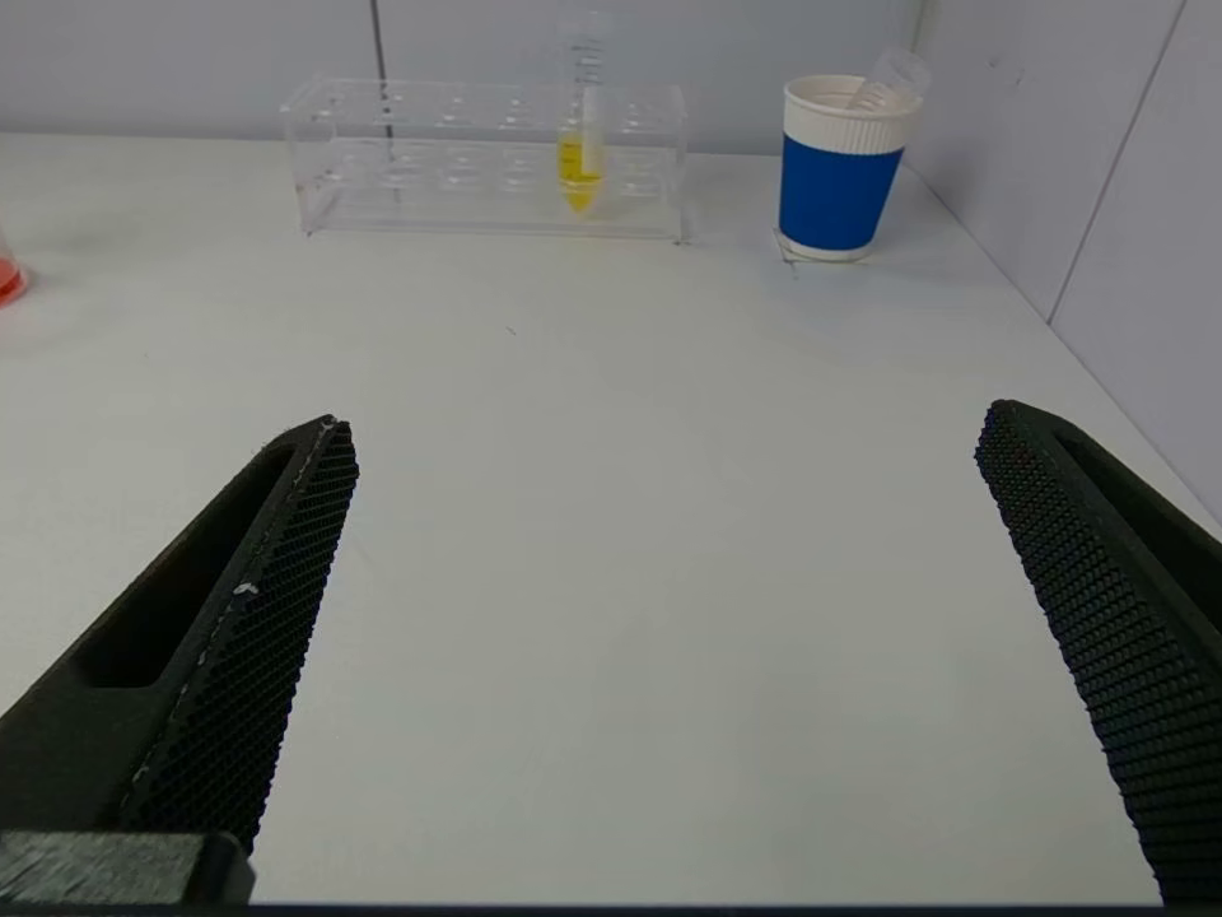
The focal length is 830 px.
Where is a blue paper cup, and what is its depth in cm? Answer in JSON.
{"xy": [843, 142], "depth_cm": 45.3}
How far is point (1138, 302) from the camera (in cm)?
38.3
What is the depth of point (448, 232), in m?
0.519
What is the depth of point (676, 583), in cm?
29.3
